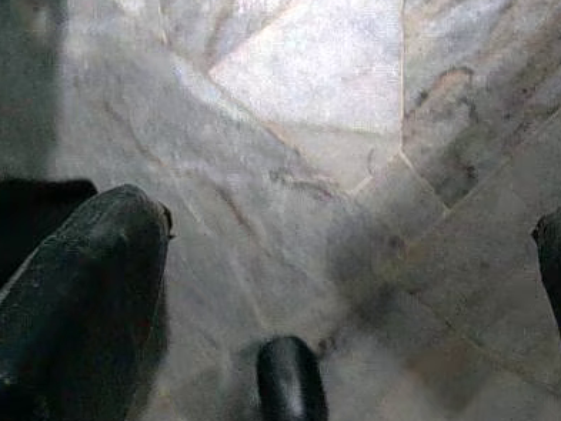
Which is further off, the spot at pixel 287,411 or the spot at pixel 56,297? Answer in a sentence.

Of the spot at pixel 287,411 and the spot at pixel 56,297, the one sitting further away is the spot at pixel 287,411.

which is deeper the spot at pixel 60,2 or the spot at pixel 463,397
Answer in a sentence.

Looking at the spot at pixel 60,2 and the spot at pixel 463,397, the one further back is the spot at pixel 60,2.

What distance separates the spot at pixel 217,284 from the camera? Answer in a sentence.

In this image, the depth of the spot at pixel 217,284 is roughly 64.5 centimeters.

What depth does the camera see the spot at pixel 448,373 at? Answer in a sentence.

The distance between the camera and the spot at pixel 448,373 comes out to 61.4 centimeters.

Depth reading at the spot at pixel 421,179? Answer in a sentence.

The picture puts the spot at pixel 421,179 at a depth of 63.5 centimeters.

